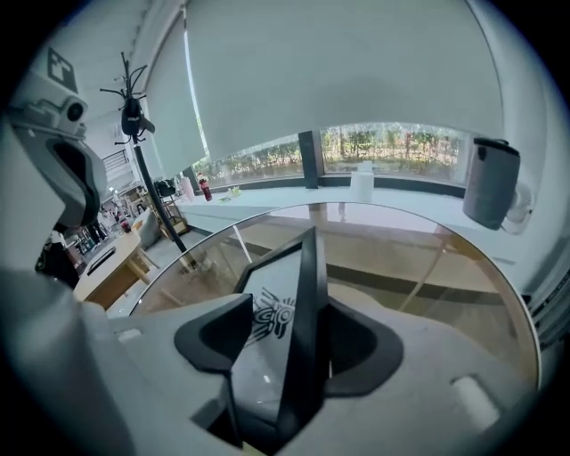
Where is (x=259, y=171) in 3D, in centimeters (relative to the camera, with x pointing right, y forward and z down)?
(-22.6, 109.7, -46.9)

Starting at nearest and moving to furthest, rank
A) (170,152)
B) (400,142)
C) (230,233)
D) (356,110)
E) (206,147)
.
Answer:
1. (230,233)
2. (356,110)
3. (400,142)
4. (206,147)
5. (170,152)

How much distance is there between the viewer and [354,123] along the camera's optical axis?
17.76 inches

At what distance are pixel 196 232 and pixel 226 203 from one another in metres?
1.20

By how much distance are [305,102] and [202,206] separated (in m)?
1.13

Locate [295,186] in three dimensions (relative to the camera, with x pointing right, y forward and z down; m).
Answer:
(0.063, 0.887, -0.267)

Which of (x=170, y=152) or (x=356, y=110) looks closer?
(x=356, y=110)

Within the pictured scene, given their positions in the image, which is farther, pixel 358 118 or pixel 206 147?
pixel 206 147

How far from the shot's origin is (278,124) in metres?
0.62

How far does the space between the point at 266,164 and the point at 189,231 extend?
166.5 cm

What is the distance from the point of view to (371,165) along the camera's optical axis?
2.261 feet

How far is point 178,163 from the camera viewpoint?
1463 mm

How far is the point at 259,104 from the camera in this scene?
1.957ft

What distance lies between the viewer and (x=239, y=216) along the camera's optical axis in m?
0.86

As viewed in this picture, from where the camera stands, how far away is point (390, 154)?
1.974 ft

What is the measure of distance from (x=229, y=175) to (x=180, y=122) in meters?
0.87

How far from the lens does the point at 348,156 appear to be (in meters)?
0.73

